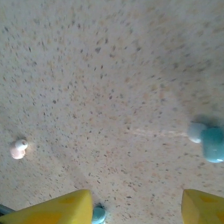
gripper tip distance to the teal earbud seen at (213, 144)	5.7 centimetres
